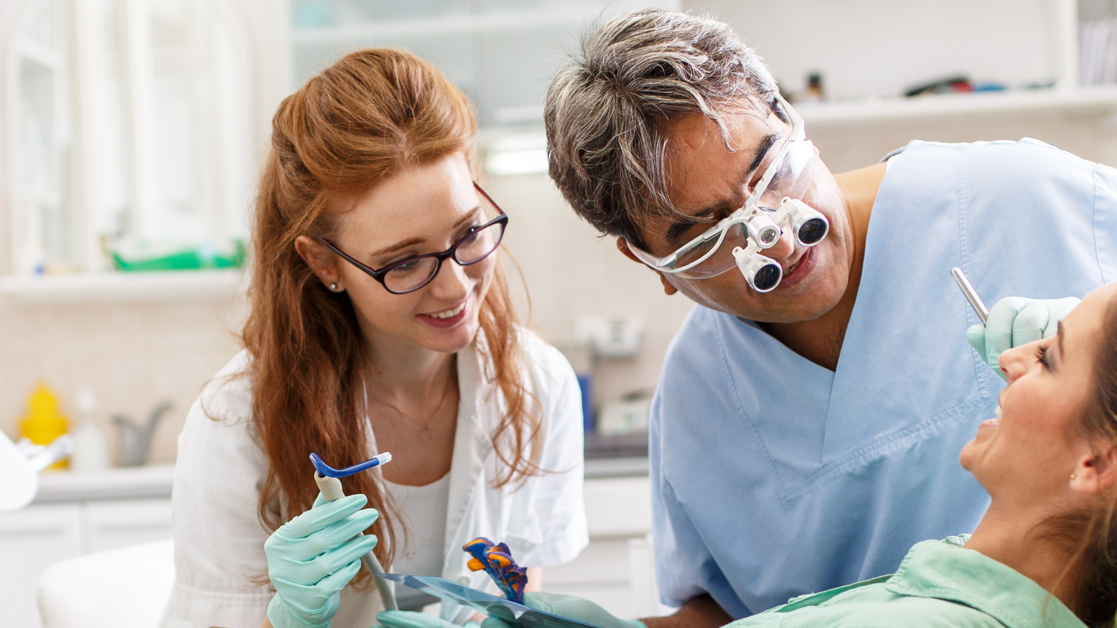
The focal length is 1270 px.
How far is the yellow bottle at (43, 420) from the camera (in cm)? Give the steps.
Endpoints: (40, 380), (60, 469)
Actual span ~ 22.0 cm
Span in the image = sqrt((60 - 40)**2 + (469 - 380)**2) = 91 px
Depth = focal length * actual span / span in the image = 1270 * 22.0 / 91 = 307.0 cm
